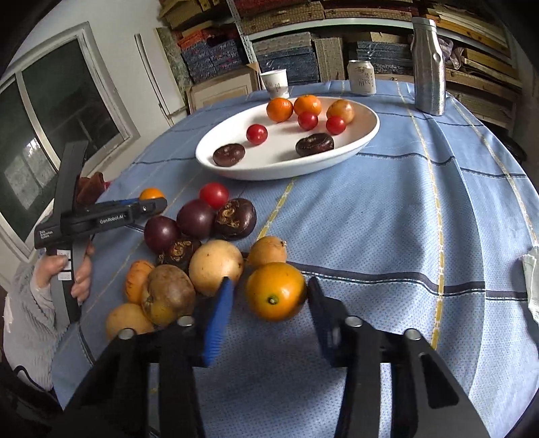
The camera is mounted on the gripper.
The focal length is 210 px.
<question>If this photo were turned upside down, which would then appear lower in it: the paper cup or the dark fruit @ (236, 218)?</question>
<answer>the paper cup</answer>
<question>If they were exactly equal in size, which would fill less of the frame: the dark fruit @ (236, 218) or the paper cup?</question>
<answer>the paper cup</answer>
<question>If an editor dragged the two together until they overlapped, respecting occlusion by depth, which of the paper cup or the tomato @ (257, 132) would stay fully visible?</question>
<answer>the tomato</answer>
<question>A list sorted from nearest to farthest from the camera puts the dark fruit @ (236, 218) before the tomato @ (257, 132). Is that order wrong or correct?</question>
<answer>correct</answer>
